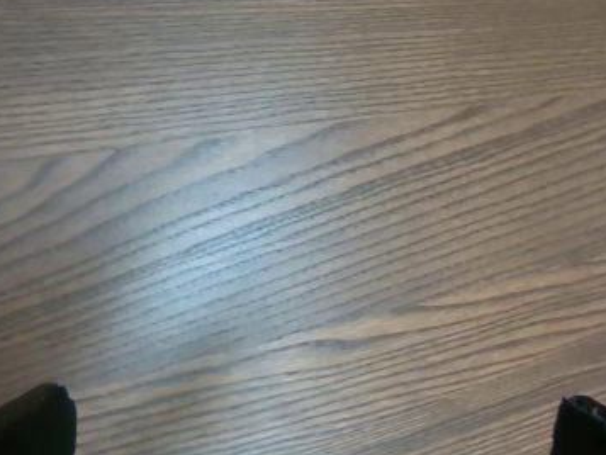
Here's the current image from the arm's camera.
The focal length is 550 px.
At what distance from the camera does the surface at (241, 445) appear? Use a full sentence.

The distance from the camera to the surface at (241, 445) is 11.8 inches.

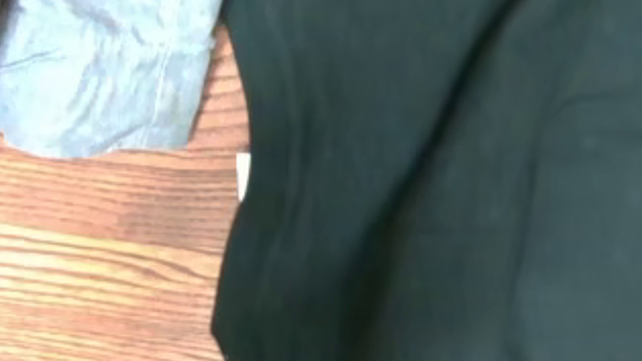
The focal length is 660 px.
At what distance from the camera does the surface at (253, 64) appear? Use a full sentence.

The distance from the camera to the surface at (253, 64) is 13.3 inches.

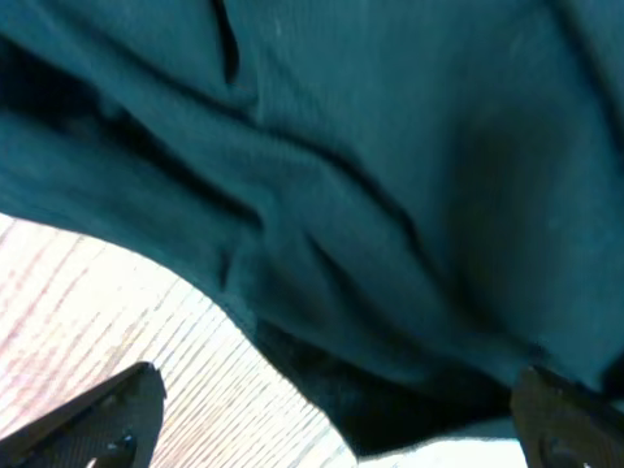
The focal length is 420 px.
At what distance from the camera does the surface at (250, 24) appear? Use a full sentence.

The distance from the camera to the surface at (250, 24) is 5.4 inches.

